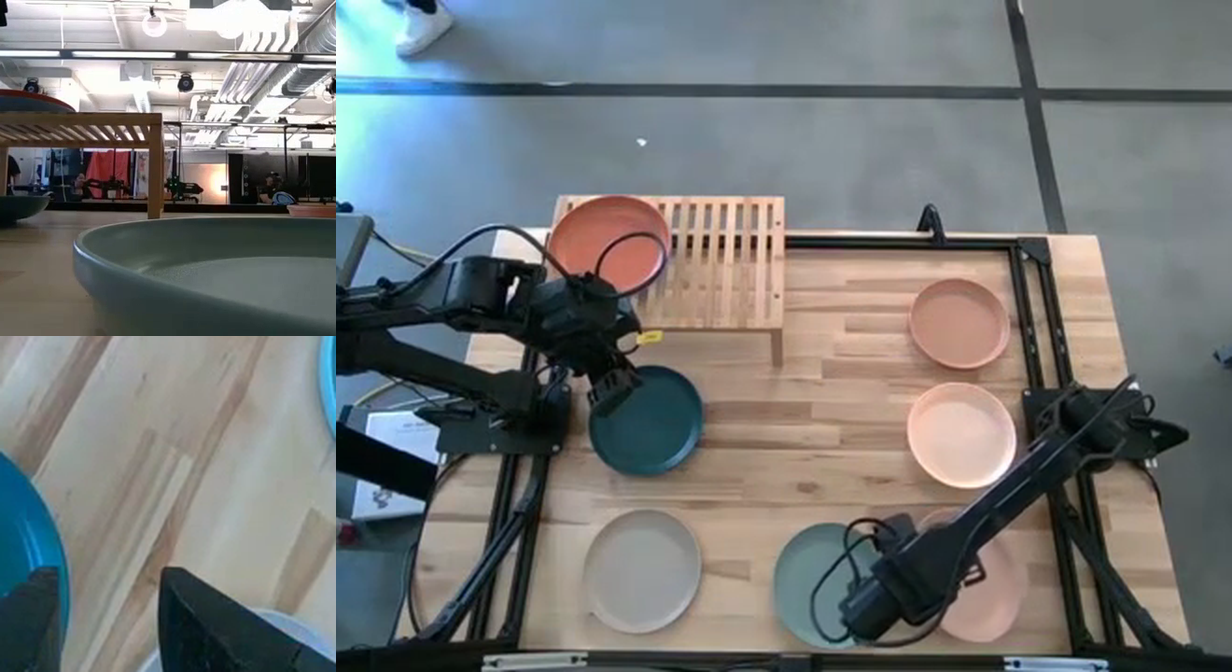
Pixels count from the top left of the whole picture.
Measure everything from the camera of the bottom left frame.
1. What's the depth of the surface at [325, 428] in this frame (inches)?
18.3 in.
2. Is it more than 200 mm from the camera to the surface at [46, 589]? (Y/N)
N.
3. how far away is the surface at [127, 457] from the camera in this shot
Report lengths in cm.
39.0 cm.
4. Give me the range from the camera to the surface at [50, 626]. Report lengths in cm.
8.1 cm.
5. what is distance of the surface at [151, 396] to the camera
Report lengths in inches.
15.7 in.
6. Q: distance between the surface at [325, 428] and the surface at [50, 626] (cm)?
41.0 cm.
